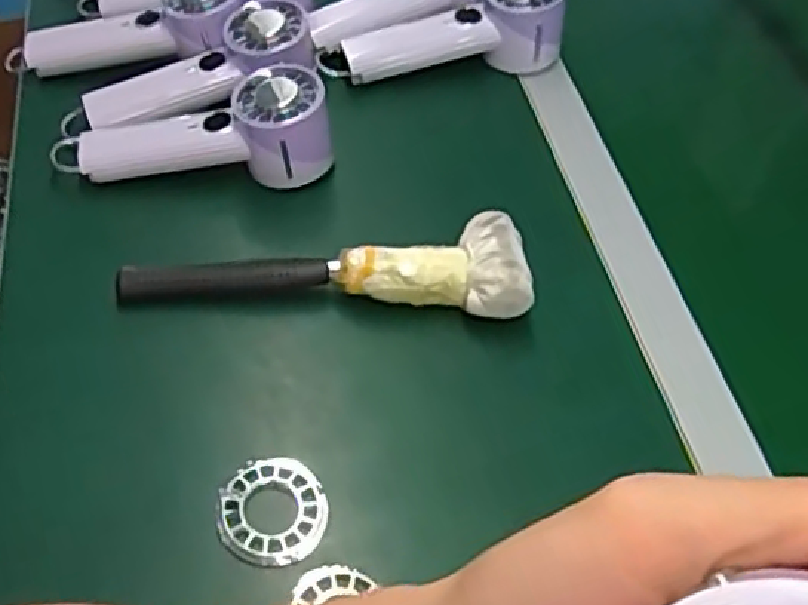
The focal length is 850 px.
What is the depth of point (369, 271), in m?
0.518
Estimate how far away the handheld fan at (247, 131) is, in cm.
59.5
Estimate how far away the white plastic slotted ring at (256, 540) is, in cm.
46.0
